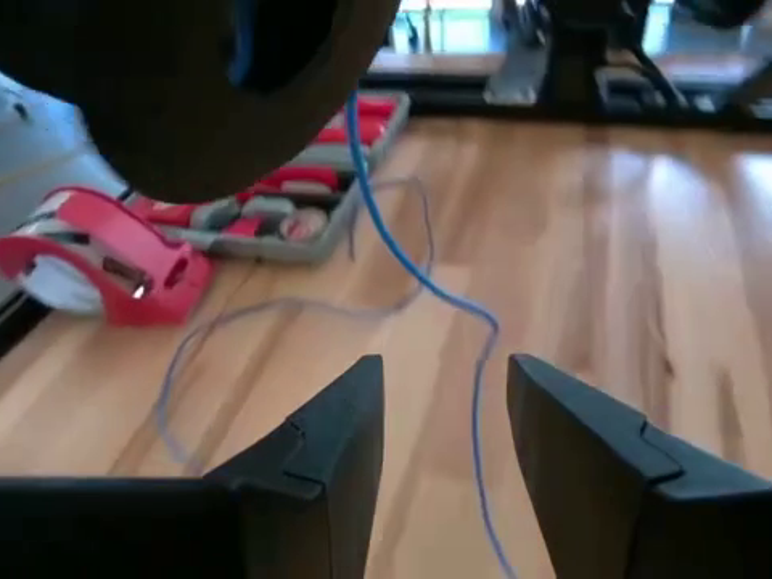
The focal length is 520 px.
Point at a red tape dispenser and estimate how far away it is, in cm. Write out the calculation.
Location: (87, 258)
Edge pixels: (29, 221), (187, 317)
Size in pixels = √((187 − 29)² + (317 − 221)²) = 185 px
Actual size ≈ 11.8 cm
Depth = focal length × actual size ÷ size in pixels = 520 × 11.8 ÷ 185 = 33.2 cm
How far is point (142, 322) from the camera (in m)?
0.37
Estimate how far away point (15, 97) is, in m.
3.07
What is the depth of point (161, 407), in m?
0.33
